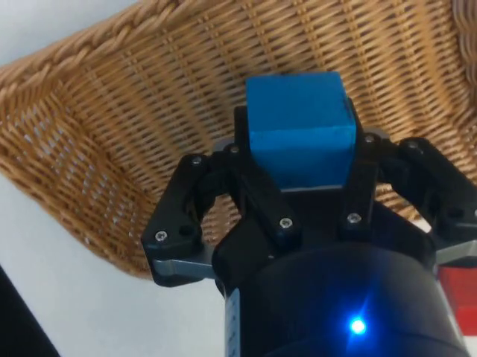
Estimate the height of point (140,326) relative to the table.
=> Point (140,326) is 0.0 centimetres above the table.
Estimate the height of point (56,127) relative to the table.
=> Measured up from the table, point (56,127) is at 2.7 centimetres.
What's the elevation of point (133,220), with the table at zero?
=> Relative to the table, the height of point (133,220) is 3.3 centimetres.
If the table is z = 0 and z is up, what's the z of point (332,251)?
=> Point (332,251) is 18.8 centimetres above the table.
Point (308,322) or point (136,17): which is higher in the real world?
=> The one that's higher is point (308,322).
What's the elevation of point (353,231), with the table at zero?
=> Relative to the table, the height of point (353,231) is 17.6 centimetres.
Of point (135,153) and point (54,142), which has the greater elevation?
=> Of point (135,153) and point (54,142), point (54,142) is higher.
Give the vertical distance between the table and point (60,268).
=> Measured up from the table, point (60,268) is at 0.0 centimetres.
